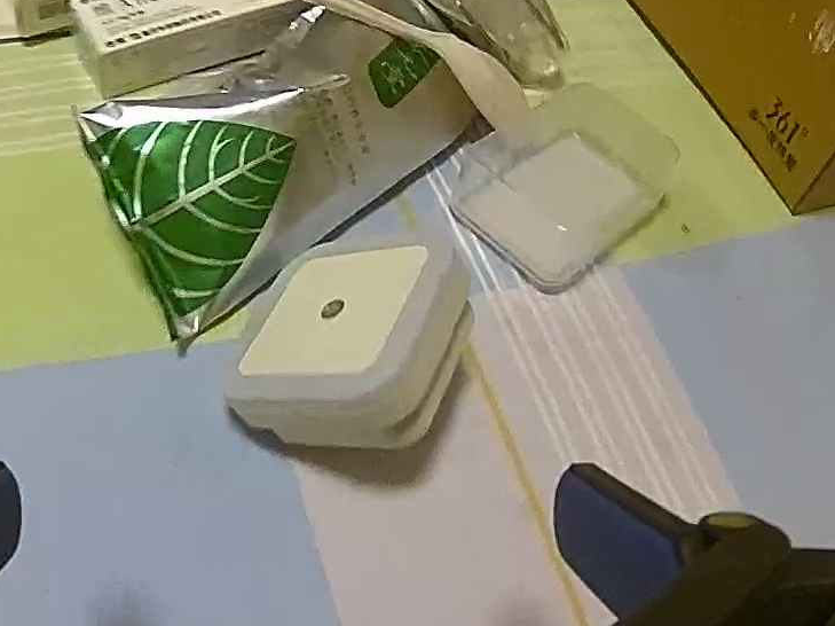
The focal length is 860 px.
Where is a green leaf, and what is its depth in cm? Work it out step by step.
Pixel: (194, 189)
Endpoints: (127, 235), (293, 152)
Span in pixels = √((293 − 127)² + (235 − 152)²) = 186 px
Physical span ≈ 6.1 cm
Distance from the camera = focal length × physical span ÷ span in pixels = 860 × 6.1 ÷ 186 = 28.2 cm
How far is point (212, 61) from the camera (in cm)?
36.1
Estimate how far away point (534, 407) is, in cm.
27.7
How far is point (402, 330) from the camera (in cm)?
22.4
